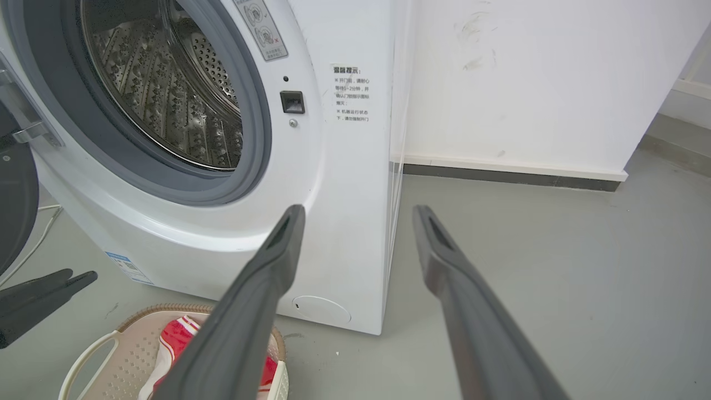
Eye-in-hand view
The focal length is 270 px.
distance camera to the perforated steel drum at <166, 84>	63 cm
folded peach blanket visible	no
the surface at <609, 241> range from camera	71 cm
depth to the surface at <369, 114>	24 cm
